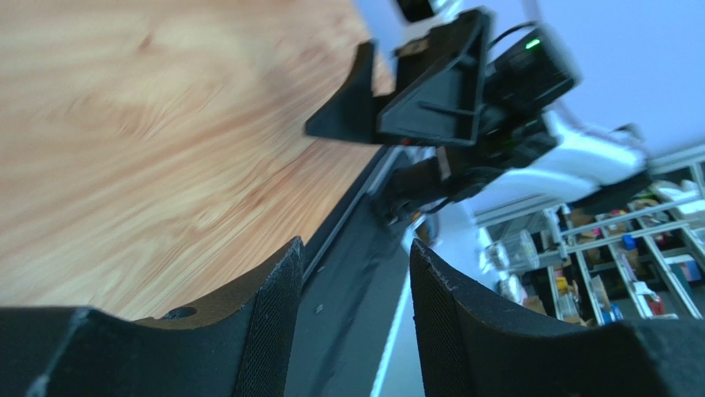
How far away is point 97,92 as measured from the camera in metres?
0.224

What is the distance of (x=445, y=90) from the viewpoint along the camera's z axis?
0.263 m

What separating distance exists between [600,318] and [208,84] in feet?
16.079

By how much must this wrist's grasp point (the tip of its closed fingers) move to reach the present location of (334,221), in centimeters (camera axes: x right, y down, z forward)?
(-2.4, 0.2, 24.4)

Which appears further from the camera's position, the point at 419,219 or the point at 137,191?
the point at 419,219

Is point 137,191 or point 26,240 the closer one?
point 26,240

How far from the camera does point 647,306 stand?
393.7 centimetres

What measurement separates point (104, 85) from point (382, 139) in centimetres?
22.9

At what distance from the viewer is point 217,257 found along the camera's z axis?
0.256 meters

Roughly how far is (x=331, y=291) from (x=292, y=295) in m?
0.227

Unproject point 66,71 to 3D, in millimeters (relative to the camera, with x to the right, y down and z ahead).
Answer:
(-175, -78, 212)

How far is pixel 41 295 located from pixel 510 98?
37.2 centimetres

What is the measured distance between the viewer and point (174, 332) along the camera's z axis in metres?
0.045

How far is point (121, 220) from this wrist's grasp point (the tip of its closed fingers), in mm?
152

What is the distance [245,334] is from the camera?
0.073 m

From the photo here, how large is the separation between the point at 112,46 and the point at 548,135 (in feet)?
1.350

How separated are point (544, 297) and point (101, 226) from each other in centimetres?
510.4

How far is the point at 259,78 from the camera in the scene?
0.364 m

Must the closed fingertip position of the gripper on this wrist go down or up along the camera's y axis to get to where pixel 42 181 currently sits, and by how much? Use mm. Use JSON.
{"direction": "up", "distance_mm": 30}

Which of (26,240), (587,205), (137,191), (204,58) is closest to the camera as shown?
(26,240)

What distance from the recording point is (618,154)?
0.464m

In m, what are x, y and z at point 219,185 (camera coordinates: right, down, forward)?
(-0.107, -0.013, 0.278)

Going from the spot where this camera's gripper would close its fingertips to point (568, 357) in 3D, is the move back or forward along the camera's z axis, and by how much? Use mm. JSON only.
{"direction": "back", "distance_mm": 106}

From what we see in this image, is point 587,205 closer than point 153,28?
No

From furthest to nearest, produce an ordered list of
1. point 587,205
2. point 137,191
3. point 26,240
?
point 587,205, point 137,191, point 26,240

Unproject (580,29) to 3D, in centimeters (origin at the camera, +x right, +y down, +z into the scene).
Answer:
(39.2, -30.3, 62.1)

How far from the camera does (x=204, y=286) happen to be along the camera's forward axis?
0.786 ft
